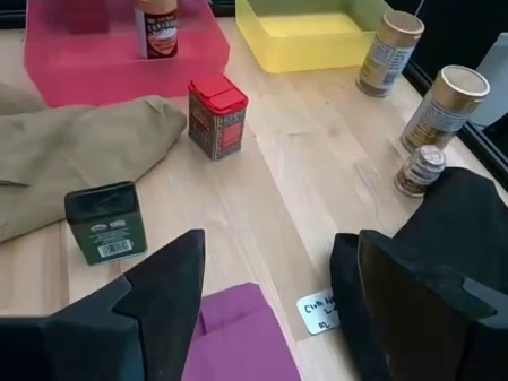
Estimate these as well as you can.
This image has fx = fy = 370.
If the robot picked up the red tin near (217,113), would it need to carry it left or right to reach the dark green tin near (106,223)? Answer: left
Down or up: in the picture, where is the dark green tin near (106,223) compared with the red tin near (217,113)? Answer: down
